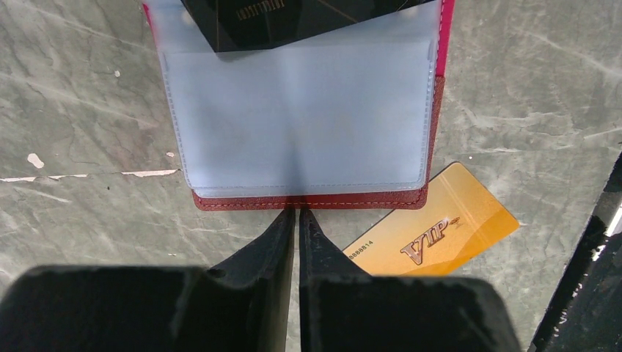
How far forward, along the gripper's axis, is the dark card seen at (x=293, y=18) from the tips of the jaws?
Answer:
0.8 inches.
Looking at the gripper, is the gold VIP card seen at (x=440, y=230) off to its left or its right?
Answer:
Right.
